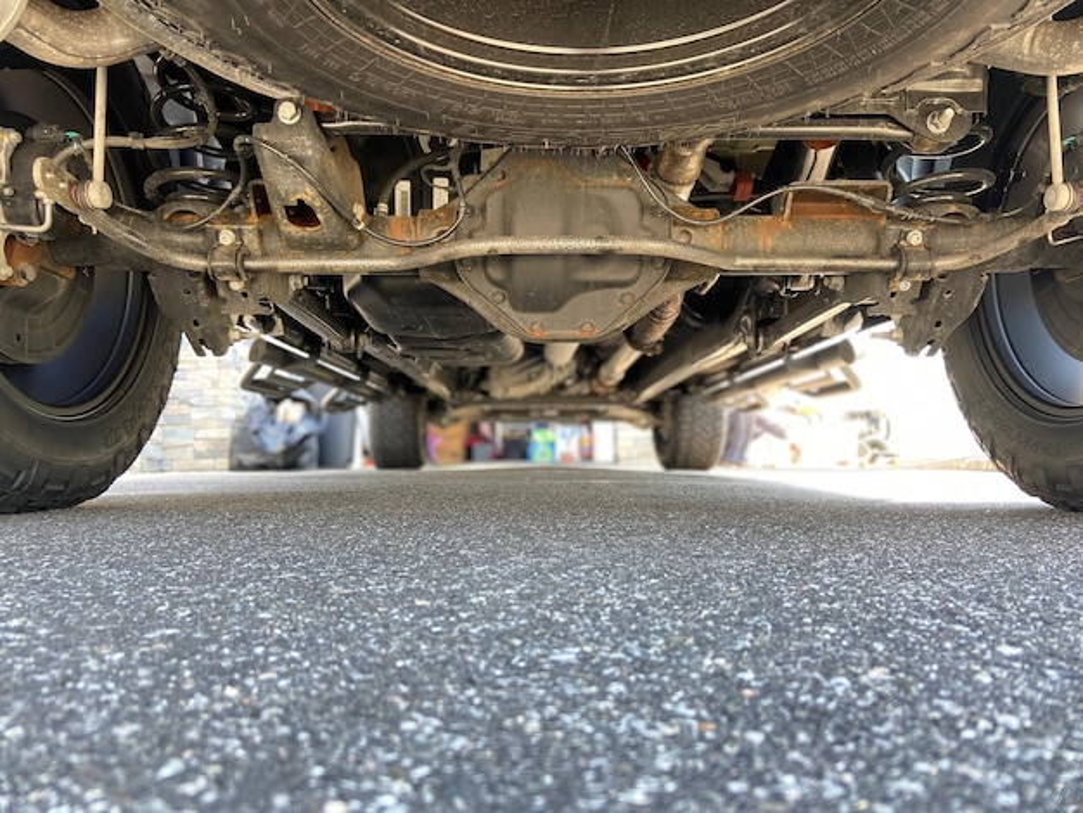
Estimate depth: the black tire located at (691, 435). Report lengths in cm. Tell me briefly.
The distance from the camera to the black tire located at (691, 435) is 412.0 cm.
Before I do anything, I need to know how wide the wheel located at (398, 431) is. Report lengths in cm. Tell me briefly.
In reality, the wheel located at (398, 431) is 28.8 cm wide.
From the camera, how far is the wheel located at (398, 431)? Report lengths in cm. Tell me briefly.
The distance from the camera to the wheel located at (398, 431) is 398.4 cm.
